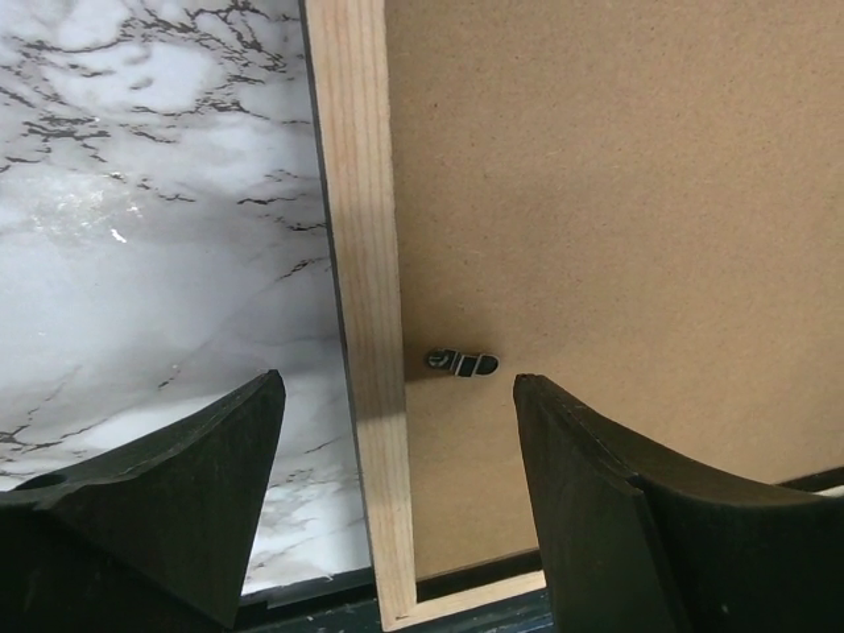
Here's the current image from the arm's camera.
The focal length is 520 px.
1. Looking at this frame, how far are the fingertips from the small metal turn clip located at [467, 365]?
2.2cm away.
2. How far must the arm move sideways so the gripper is aligned with the brown backing board located at [620, 174]?
Something like 6.0cm right.
3. fingertips to the brown backing board located at [620, 174], forward component along the approach axis only?
That'd be 4.1cm.
